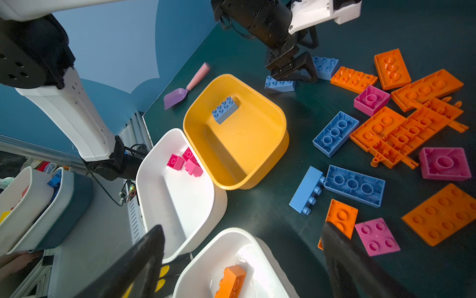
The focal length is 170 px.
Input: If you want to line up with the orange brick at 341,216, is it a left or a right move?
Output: Right.
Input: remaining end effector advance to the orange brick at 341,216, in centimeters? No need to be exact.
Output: About 9 centimeters.
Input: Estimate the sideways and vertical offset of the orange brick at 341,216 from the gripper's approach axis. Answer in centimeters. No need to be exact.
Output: Right: 14 centimeters / down: 10 centimeters.
